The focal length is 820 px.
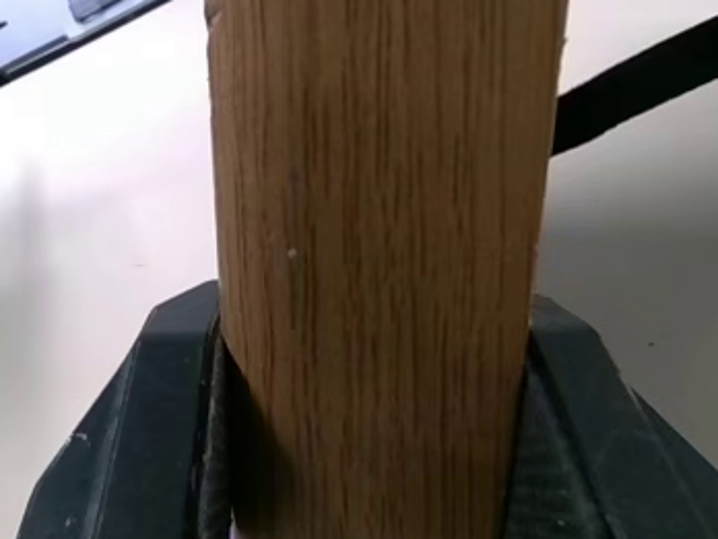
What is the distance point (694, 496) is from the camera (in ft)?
0.213

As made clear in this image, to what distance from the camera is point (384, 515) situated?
7.8cm

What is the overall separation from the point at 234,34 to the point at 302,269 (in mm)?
20

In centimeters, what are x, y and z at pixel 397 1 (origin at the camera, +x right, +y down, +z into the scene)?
(0.3, -2.1, 6.3)

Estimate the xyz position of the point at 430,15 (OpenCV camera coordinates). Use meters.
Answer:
(0.005, -0.020, 0.064)

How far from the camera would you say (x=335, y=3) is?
0.063 metres

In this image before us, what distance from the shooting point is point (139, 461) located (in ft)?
0.202

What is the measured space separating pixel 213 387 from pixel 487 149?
1.21 inches

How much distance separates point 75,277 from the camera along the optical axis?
30.7 centimetres

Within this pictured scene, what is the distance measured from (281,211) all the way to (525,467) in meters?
0.031

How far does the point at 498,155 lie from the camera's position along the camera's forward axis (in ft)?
0.221

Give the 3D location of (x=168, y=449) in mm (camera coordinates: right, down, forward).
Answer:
(-15, 14, 62)

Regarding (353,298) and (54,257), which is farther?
(54,257)

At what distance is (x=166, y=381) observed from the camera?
68 millimetres

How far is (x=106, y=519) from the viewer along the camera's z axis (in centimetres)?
5.9

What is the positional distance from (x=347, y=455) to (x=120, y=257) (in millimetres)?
249

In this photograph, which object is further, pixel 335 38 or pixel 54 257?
pixel 54 257

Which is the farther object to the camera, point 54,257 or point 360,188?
point 54,257

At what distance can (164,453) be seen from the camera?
62mm
